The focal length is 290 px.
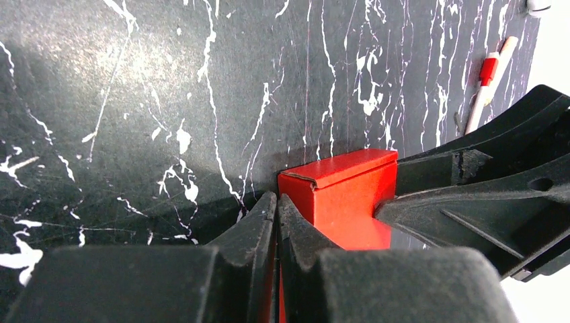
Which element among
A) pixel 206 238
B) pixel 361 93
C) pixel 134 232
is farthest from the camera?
pixel 361 93

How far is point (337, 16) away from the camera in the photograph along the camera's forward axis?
16.0cm

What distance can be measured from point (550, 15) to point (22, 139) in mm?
763

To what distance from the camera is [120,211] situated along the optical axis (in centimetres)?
10.4

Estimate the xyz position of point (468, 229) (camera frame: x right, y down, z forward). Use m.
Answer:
(0.111, 0.038, 0.169)

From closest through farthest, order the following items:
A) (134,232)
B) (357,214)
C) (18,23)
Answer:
(18,23) → (134,232) → (357,214)

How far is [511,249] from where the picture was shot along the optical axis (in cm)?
16.0

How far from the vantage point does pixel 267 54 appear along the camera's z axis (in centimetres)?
13.4

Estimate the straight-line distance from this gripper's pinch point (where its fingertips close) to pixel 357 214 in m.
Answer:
0.05

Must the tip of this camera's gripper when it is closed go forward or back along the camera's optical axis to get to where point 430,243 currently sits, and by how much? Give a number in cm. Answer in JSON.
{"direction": "forward", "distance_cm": 2.9}

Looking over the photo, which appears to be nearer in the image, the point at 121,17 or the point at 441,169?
the point at 121,17

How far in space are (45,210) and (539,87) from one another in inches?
10.13

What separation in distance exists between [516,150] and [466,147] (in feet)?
0.09

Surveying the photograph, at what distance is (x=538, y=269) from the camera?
0.530 feet

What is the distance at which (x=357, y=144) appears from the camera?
19.5 centimetres

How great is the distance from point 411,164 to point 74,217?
0.599ft

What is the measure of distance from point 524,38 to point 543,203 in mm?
447

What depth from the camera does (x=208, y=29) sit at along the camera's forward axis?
0.11m

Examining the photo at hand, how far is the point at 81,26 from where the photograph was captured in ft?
0.28

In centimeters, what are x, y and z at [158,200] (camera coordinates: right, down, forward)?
(-4.7, 1.4, 11.2)

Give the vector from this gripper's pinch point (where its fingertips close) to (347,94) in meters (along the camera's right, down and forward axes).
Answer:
(0.044, -0.061, 0.029)

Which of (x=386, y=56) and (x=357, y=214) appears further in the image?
(x=386, y=56)

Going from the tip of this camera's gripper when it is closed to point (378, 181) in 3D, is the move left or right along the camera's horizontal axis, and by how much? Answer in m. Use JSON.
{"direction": "right", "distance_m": 0.062}

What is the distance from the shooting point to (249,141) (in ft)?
0.45

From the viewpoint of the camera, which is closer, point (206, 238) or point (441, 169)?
point (206, 238)

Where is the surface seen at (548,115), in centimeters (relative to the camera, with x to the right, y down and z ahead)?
(15.6, -2.8, 16.6)

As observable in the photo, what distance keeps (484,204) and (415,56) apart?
0.418ft
